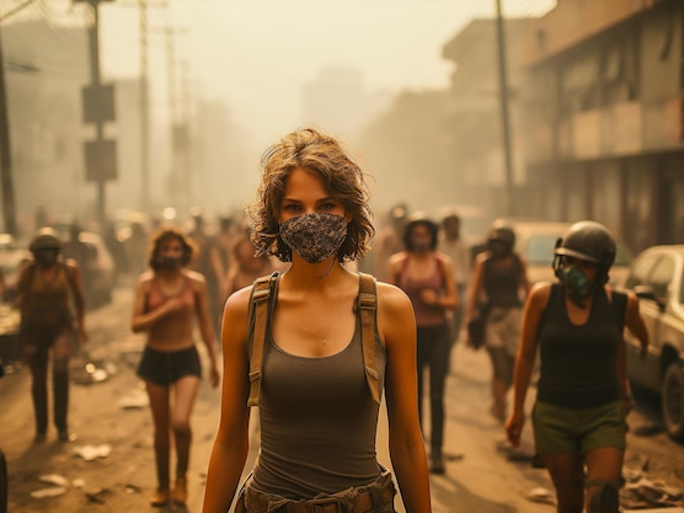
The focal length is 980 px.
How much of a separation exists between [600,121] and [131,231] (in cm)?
1427

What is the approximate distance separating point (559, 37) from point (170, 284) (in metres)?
27.3

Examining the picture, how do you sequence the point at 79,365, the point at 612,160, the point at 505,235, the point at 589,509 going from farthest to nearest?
the point at 612,160 → the point at 79,365 → the point at 505,235 → the point at 589,509

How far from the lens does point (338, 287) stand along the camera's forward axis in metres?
3.00

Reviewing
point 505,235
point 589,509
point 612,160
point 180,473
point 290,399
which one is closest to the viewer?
point 290,399

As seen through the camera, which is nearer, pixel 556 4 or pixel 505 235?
pixel 505 235

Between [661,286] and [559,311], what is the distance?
212 inches

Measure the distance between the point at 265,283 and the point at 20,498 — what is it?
4.75 m

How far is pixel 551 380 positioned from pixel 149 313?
3176 mm

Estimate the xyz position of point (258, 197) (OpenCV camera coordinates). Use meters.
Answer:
(-0.26, -0.19, 3.09)

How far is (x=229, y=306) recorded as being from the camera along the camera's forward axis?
298cm

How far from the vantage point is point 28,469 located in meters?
7.81

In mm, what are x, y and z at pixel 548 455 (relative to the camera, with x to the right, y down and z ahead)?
(1014, 981, 4825)

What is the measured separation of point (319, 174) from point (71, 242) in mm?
17632

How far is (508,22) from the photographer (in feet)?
171

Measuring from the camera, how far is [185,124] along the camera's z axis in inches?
2493

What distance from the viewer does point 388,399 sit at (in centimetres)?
304

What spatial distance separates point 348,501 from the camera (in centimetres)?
281

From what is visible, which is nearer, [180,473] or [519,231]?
[180,473]

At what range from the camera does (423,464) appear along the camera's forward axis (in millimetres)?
2968

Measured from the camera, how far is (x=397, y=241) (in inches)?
488

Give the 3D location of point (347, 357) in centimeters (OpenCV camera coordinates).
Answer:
(2, 29, 282)

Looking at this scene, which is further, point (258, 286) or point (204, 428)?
point (204, 428)
